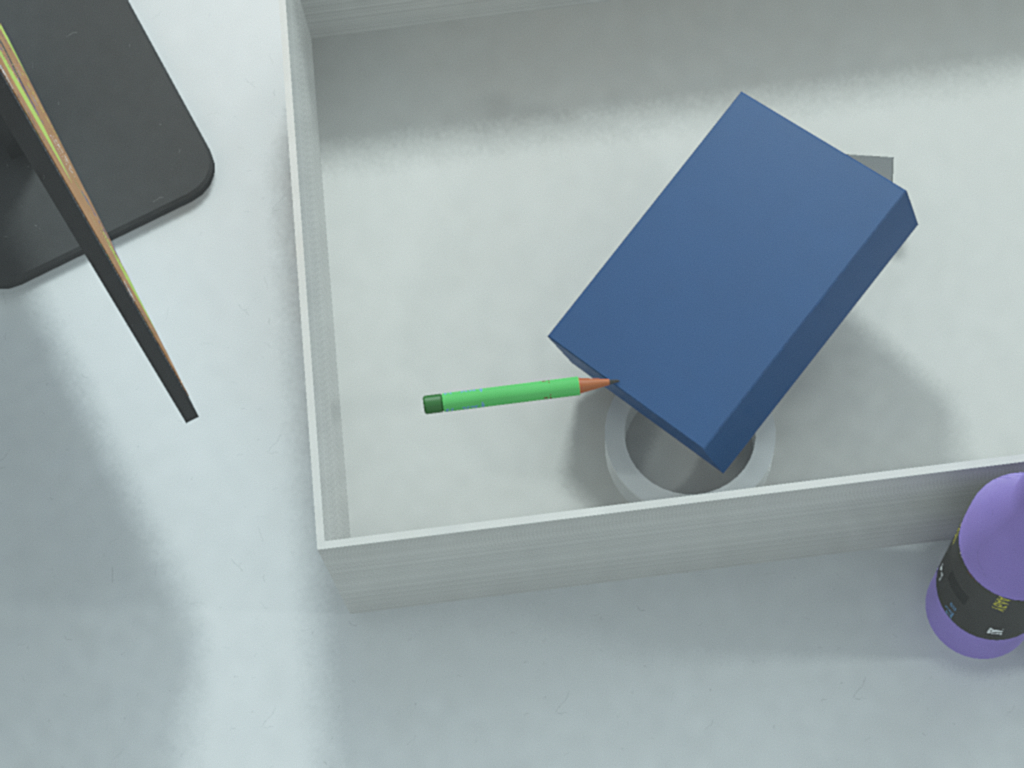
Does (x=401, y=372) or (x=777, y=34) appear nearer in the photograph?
(x=401, y=372)

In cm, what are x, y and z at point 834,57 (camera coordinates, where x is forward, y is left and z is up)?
(117.1, -20.9, 21.2)

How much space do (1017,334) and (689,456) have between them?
213 mm

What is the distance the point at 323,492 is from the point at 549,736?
0.629 ft

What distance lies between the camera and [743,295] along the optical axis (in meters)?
1.001

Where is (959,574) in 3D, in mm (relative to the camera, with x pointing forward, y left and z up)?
(932, -231, -98)

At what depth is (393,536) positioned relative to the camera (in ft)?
3.069

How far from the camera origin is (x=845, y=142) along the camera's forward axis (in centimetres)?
114.5

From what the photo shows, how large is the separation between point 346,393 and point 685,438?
223 millimetres

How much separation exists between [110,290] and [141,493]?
0.857 ft

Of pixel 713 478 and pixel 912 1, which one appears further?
pixel 912 1

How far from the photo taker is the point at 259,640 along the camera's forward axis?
104.2 cm

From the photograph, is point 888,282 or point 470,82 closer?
point 888,282

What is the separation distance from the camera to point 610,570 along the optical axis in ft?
3.358

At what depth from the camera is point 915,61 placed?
1.166 m

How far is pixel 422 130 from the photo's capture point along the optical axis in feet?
3.831

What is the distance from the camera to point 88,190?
1157 millimetres
